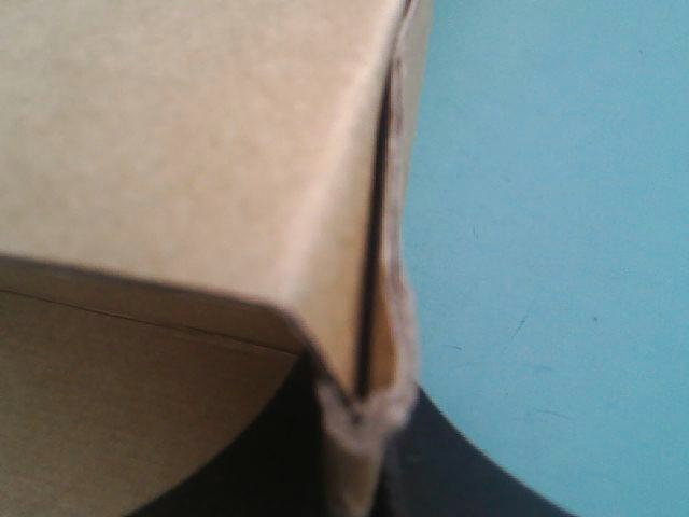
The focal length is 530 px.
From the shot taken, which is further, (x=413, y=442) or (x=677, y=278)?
(x=677, y=278)

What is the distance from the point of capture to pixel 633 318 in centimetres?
28.0

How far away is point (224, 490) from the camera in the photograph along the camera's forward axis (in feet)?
0.210

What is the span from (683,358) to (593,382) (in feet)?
0.155

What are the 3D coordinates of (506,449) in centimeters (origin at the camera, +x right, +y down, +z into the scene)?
(8.1, 10.7, 26.5)

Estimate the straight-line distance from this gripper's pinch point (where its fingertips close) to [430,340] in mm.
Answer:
168

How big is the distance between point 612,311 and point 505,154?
10.3cm

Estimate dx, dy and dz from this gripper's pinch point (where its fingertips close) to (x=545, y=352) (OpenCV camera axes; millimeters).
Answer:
(103, 30, 155)

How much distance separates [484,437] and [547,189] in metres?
0.140

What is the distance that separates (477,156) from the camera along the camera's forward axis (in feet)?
1.025

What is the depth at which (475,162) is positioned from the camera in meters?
0.312

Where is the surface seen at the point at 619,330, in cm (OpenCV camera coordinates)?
(14.3, 5.0, 27.8)

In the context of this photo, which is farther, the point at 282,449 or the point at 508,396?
the point at 508,396

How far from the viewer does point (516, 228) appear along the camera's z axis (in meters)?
0.298

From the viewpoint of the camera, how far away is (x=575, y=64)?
0.327m

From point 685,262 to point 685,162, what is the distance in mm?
59

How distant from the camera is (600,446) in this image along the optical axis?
26.3 centimetres

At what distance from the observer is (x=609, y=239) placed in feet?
0.961

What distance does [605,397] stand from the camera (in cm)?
26.9

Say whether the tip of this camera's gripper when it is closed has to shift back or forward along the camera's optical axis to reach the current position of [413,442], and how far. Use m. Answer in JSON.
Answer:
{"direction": "back", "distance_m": 0.045}

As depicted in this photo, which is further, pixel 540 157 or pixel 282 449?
pixel 540 157

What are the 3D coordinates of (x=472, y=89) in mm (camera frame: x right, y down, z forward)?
(79, -88, 326)

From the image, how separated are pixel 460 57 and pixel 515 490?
0.308 meters

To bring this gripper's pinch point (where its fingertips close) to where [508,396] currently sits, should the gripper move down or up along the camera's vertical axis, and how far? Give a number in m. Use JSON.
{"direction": "down", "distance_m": 0.051}

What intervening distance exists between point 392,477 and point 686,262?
0.280 metres
